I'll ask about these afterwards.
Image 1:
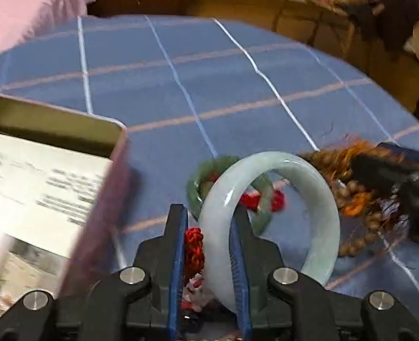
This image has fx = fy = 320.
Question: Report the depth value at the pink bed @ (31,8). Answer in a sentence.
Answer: It's about 741 mm away.

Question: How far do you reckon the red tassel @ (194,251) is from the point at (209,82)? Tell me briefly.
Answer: 231 mm

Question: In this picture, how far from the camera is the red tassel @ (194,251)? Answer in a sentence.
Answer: I'd estimate 113 mm.

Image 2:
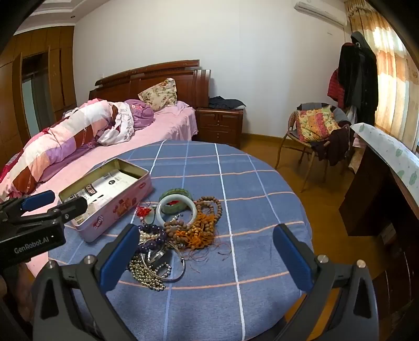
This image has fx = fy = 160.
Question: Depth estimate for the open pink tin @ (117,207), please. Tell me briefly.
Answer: About 272 mm from the camera.

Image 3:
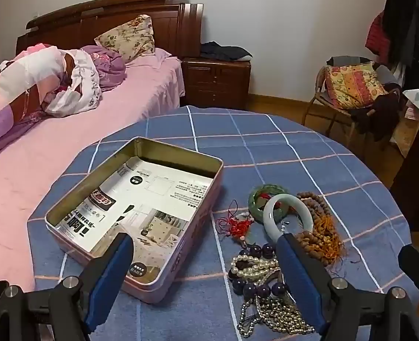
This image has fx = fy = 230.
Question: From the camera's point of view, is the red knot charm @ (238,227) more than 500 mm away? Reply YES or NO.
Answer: NO

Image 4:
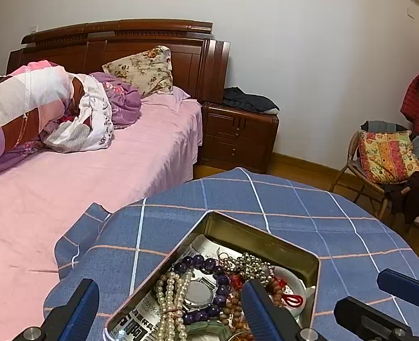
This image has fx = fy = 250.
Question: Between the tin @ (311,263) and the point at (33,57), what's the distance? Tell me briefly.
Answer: Estimated: 2488 mm.

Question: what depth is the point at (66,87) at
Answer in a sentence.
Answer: The depth is 845 mm.

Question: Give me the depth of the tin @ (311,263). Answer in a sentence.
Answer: I'd estimate 262 mm.

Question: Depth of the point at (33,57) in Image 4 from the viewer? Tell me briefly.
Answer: 1718 mm or so.

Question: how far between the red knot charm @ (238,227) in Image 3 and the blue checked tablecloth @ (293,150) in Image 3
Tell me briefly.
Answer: Close to 229 mm.

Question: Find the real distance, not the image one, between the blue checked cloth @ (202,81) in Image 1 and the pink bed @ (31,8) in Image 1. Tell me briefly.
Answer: Best guess: 769 mm.

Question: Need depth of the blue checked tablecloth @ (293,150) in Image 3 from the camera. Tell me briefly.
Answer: Looks like 414 mm.

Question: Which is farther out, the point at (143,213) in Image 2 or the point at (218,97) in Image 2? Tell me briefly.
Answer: the point at (218,97) in Image 2

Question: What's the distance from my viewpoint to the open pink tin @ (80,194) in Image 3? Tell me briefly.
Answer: 250 mm.

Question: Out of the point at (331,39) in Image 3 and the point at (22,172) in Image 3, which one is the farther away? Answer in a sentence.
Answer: The point at (331,39) in Image 3 lies farther out.

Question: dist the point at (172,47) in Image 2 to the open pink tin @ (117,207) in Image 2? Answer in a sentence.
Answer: They're about 2191 mm apart.

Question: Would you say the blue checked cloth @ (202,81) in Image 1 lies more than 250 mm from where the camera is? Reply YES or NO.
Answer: YES

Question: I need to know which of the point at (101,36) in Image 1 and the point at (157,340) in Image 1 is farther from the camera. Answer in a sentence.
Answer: I'd go with the point at (101,36) in Image 1.

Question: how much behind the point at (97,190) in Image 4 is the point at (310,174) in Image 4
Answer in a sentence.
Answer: It's 1511 mm farther away.

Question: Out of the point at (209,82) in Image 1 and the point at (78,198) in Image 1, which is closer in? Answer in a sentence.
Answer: The point at (78,198) in Image 1 is nearer.

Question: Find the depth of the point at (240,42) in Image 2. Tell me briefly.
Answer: Approximately 1398 mm.

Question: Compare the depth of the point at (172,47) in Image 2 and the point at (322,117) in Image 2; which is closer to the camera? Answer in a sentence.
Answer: The point at (322,117) in Image 2 is closer to the camera.

